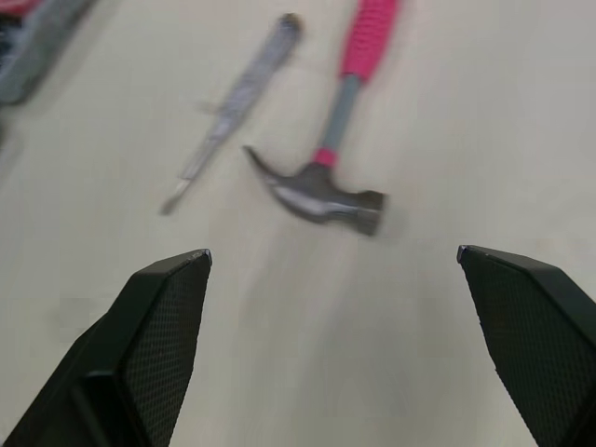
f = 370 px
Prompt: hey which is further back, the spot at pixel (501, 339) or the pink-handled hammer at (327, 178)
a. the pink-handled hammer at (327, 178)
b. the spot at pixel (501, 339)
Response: a

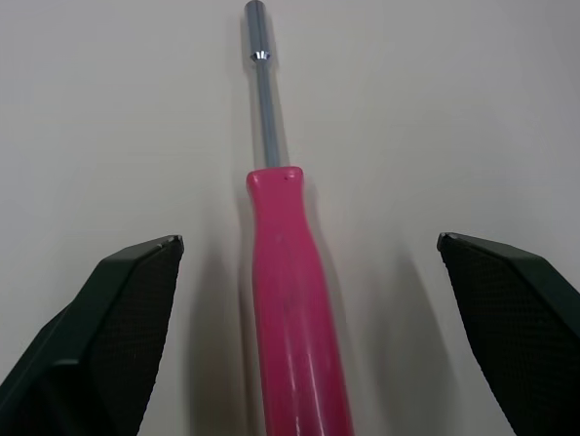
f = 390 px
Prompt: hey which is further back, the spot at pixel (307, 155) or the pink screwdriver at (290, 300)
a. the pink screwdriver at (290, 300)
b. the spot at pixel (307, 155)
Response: b

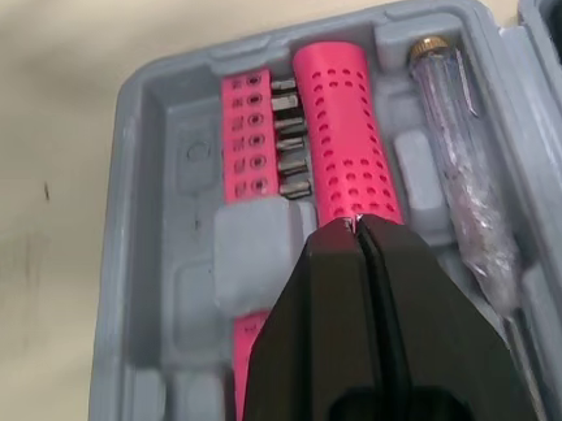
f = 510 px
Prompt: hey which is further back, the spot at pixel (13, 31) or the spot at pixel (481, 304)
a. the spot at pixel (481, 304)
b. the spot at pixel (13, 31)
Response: b

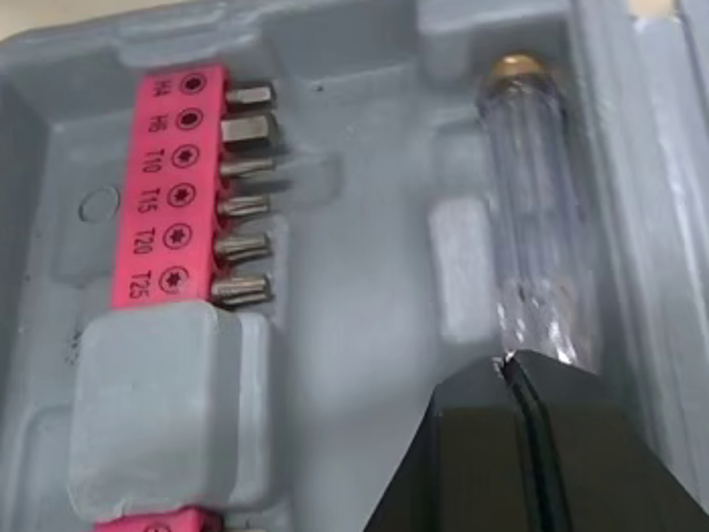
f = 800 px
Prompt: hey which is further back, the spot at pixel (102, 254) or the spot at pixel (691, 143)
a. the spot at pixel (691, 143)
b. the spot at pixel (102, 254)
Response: b

